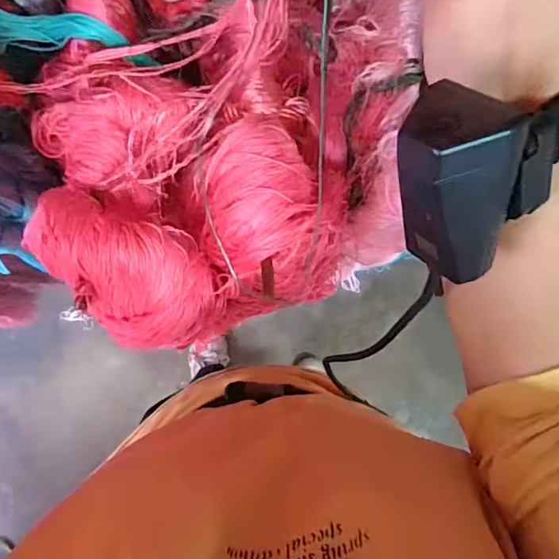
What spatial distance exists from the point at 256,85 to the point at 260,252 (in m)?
0.104

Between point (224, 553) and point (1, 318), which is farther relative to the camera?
point (1, 318)

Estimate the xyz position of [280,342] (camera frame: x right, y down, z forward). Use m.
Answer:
(0.003, 0.179, 1.368)

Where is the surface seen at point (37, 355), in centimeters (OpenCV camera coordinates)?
(-64.1, 20.1, 128.7)

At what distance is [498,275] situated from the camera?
20.7 cm

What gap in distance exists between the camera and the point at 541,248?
0.190 meters

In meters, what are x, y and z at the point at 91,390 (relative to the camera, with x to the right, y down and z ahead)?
(-0.509, 0.300, 1.313)

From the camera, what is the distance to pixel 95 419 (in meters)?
1.314

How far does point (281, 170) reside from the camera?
283mm

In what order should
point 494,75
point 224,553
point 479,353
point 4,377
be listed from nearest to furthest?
point 494,75 → point 224,553 → point 479,353 → point 4,377

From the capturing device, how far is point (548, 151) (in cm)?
15.6

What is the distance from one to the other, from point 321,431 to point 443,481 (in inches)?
3.32

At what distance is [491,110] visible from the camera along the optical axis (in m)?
0.139

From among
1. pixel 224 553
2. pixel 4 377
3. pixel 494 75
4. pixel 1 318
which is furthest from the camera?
pixel 4 377

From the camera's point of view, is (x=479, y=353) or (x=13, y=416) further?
(x=13, y=416)

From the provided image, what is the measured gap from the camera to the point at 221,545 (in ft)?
0.729

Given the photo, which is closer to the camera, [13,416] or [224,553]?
[224,553]

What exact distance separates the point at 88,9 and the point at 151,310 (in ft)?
0.605

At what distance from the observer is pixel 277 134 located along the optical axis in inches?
11.33

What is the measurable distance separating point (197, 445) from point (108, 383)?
3.674ft

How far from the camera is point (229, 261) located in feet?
0.988

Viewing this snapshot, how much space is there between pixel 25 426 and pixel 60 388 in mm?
137

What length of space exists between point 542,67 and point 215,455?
0.798ft
